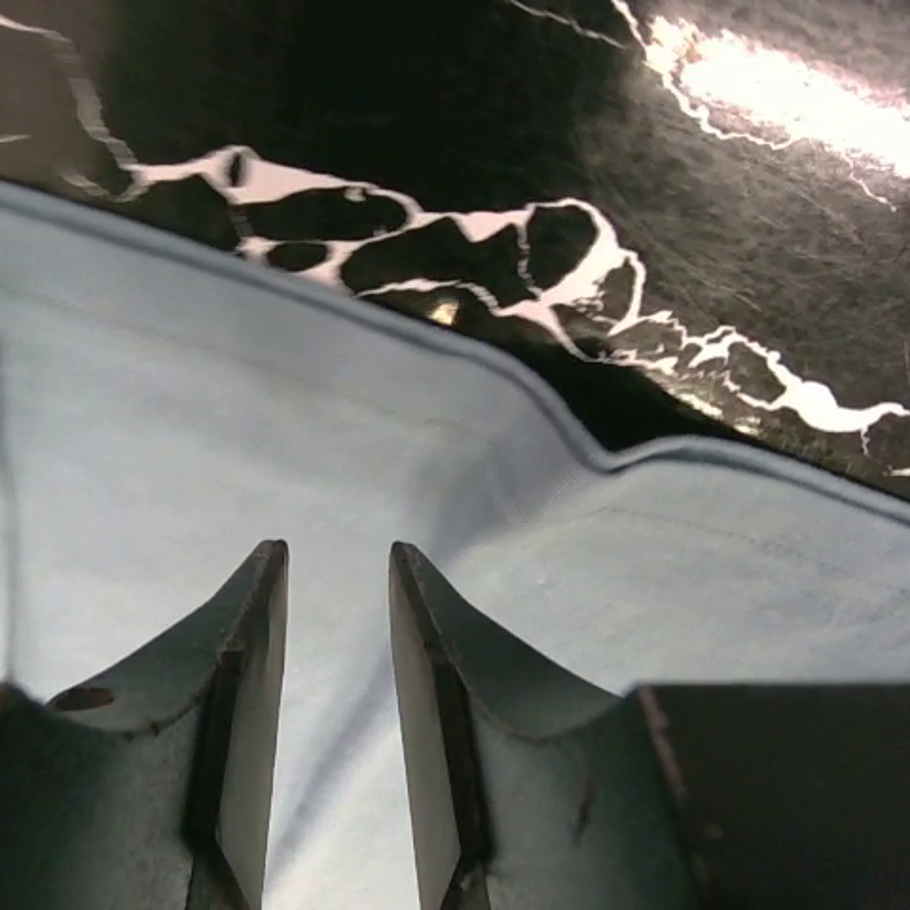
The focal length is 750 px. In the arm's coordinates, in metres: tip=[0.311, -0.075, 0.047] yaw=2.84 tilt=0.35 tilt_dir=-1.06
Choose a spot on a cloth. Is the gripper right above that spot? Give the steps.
Cloth: at (110, 438)
Where the gripper would land: (376, 456)
Error right in the picture ≈ -0.071 m
Error up in the picture ≈ -0.005 m (measured in the arm's xy plane; from this camera angle, the point appears above the landing spot)
Picture right, in the arm's axes = (cos(yaw), sin(yaw)) = (cos(2.84), sin(2.84)) = (-0.955, 0.297)
Picture up, in the arm's axes = (-sin(yaw), cos(yaw)) = (-0.297, -0.955)
Move = error right * picture right + error up * picture up = -0.071 * (-0.955, 0.297) + (-0.005) * (-0.297, -0.955) = (0.069, -0.016) m
New position = tip + move = (0.311, -0.075) + (0.069, -0.016) = (0.380, -0.091) m
Length of the move = sqrt(0.069^2 + (-0.016)^2) = 0.071 m
Lined up (within 0.02 m)? 0.071 >= 0.02, so no
